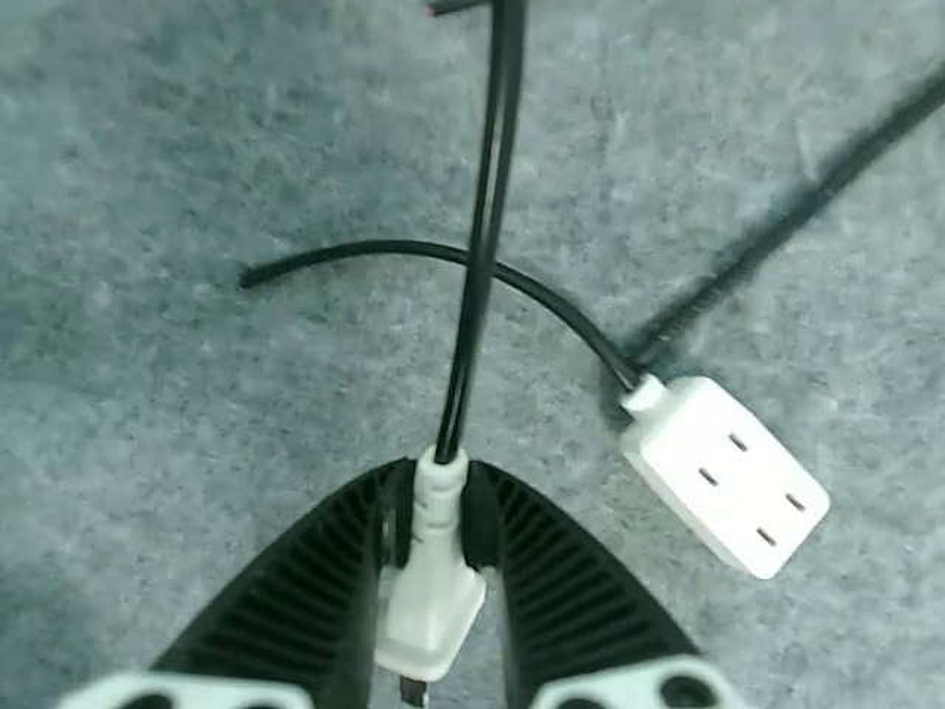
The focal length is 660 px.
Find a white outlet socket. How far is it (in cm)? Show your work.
Position in the image: (724, 473)
Edge pixels: (637, 387), (796, 547)
Size in the image = √((796 − 637)² + (547 − 387)²) = 226 px
Real size ≈ 5.5 cm
Depth = focal length × real size / size in the image = 660 × 5.5 / 226 = 16.1 cm
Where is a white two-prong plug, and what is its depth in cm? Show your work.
Position in the image: (428, 598)
Edge pixels: (413, 680), (468, 460)
Size in the image = √((468 − 413)² + (680 − 460)²) = 227 px
Real size ≈ 4.1 cm
Depth = focal length × real size / size in the image = 660 × 4.1 / 227 = 11.9 cm
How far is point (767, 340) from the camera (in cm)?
18.0
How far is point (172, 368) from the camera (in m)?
0.20
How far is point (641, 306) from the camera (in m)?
0.18
